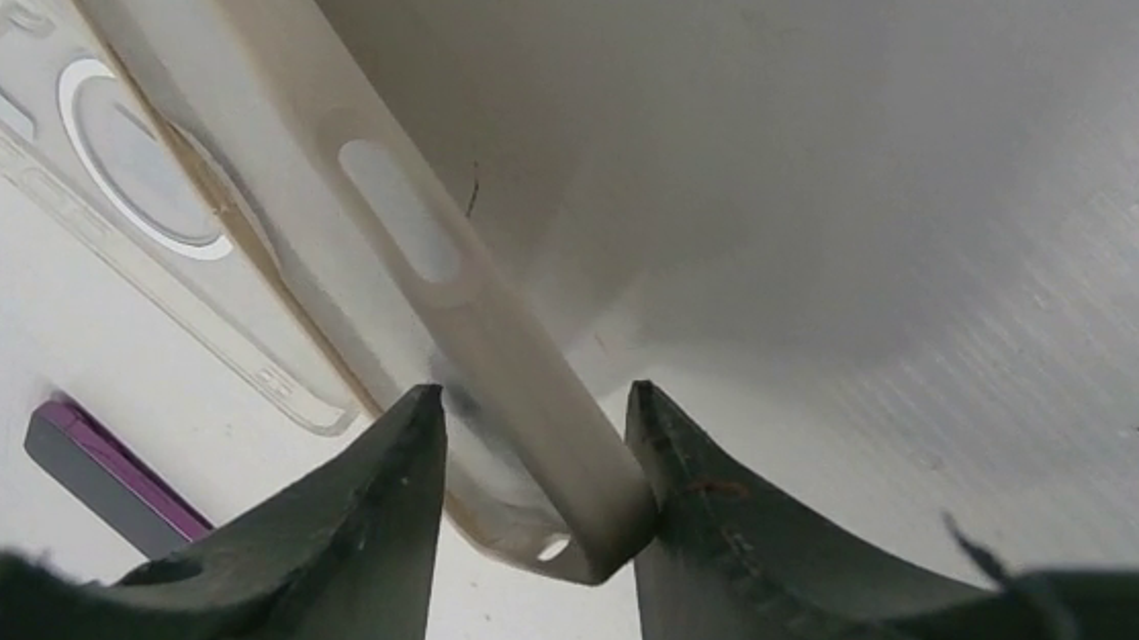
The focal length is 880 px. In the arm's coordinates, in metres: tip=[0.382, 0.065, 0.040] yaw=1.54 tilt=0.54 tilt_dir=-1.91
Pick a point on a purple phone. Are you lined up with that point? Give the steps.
Purple phone: pixel (76, 450)
Going straight down, the gripper lands at: (599, 315)
Gap right in the image ≈ -0.220 m
Gap up in the image ≈ -0.163 m
Image right, in the arm's axes = (cos(yaw), sin(yaw)) = (cos(1.54), sin(1.54)) = (0.031, 1.000)
Image up, in the arm's axes = (-sin(yaw), cos(yaw)) = (-1.000, 0.031)
Move = gap right * image right + gap up * image up = -0.220 * (0.031, 1.000) + (-0.163) * (-1.000, 0.031) = (0.156, -0.225) m
Goal = tip + move = (0.382, 0.065) + (0.156, -0.225) = (0.538, -0.160) m
Distance to move = sqrt(0.156^2 + (-0.225)^2) = 0.274 m
Lined up (within 0.02 m)? 0.274 >= 0.02, so no
